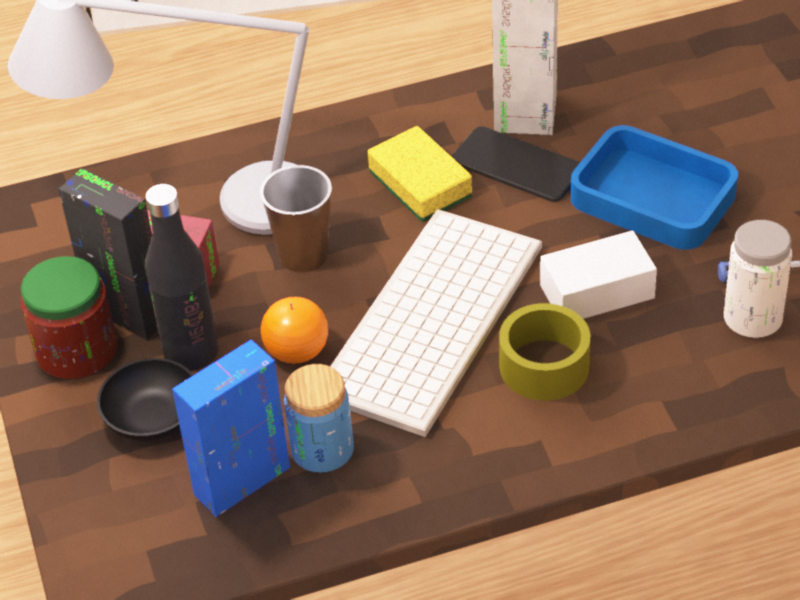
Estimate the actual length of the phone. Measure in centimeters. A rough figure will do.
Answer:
14 cm
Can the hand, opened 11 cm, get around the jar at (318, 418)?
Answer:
yes
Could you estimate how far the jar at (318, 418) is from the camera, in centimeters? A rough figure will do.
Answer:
187 cm
